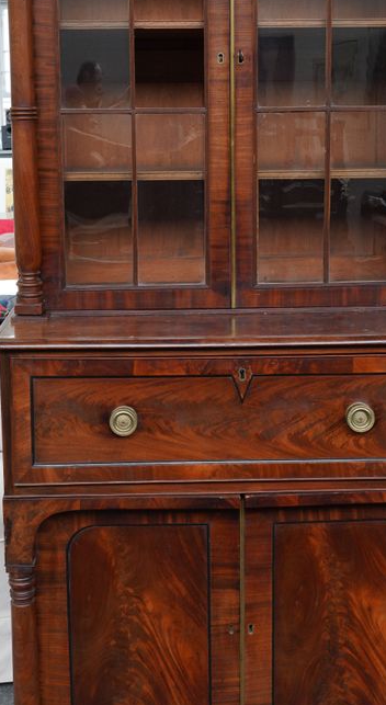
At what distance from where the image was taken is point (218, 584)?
1.88 metres

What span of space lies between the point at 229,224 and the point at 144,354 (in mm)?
357

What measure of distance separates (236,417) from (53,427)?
1.16 feet

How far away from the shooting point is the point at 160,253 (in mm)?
1922

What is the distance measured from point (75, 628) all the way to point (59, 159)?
96cm

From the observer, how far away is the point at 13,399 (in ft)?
5.78

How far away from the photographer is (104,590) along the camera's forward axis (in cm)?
189

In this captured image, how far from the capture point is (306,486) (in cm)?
180

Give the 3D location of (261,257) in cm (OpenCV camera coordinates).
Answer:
(15, -20, 191)

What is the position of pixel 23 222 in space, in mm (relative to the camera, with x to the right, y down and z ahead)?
(-347, -268, 1842)

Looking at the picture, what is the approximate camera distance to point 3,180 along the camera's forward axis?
26.2ft

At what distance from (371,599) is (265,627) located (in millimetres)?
222

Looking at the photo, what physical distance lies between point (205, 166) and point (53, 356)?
1.69ft

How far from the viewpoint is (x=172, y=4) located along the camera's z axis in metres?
1.85

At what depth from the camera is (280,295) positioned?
1.92 metres

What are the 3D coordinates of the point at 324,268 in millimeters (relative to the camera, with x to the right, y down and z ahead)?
(282, -182, 1926)

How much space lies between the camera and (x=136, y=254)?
1.93 meters

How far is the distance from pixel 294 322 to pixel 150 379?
33 cm
